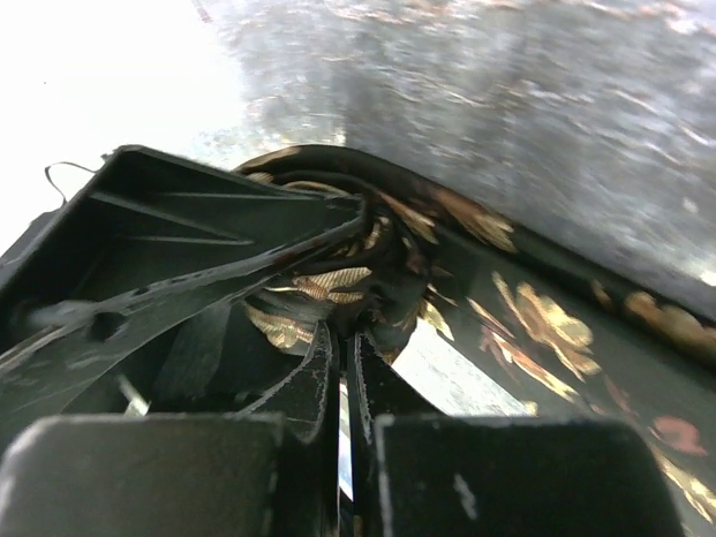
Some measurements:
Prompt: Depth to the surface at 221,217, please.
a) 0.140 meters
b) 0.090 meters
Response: a)

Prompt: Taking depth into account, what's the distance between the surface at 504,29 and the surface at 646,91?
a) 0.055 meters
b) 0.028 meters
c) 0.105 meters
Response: b)

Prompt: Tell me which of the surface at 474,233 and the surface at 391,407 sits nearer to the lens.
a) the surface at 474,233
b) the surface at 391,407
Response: b)

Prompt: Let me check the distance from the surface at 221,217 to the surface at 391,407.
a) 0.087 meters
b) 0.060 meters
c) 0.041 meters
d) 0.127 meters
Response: a)

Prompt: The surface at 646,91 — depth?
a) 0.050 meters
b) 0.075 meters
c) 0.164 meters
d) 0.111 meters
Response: b)

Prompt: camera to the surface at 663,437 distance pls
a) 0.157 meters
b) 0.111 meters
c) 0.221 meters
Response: b)

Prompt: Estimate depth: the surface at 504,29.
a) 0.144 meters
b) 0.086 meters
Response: b)

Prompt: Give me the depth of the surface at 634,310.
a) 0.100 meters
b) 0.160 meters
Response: a)

